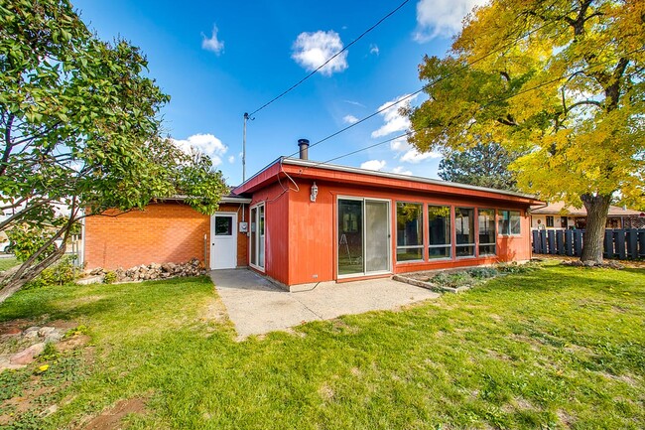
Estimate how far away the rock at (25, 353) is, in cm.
287.7
